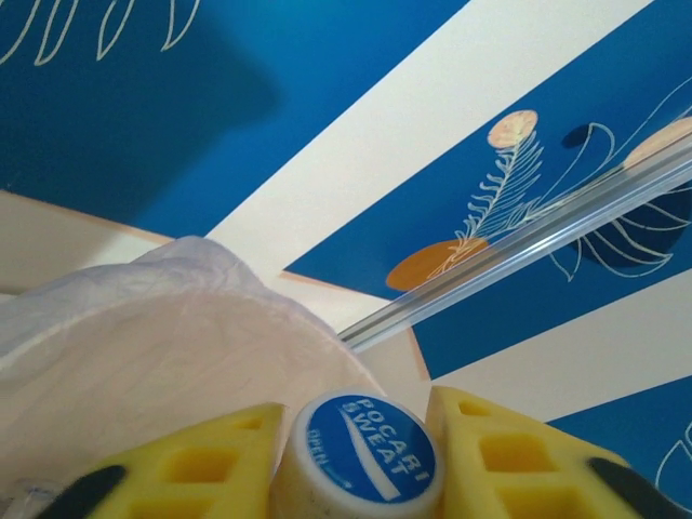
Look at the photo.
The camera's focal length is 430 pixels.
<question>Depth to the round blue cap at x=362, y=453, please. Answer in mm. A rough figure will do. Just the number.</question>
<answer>71</answer>
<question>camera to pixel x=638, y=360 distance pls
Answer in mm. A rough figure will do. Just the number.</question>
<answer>525</answer>
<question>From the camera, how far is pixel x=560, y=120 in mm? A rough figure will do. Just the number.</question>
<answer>428</answer>
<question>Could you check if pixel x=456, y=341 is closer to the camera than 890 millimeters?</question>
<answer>yes</answer>
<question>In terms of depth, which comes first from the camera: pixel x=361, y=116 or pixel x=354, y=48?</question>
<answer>pixel x=354, y=48</answer>
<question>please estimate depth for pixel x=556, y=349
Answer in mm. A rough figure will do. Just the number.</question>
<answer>586</answer>
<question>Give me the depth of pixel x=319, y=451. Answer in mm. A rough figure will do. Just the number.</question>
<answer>71</answer>
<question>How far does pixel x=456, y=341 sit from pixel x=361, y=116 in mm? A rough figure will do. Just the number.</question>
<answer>439</answer>
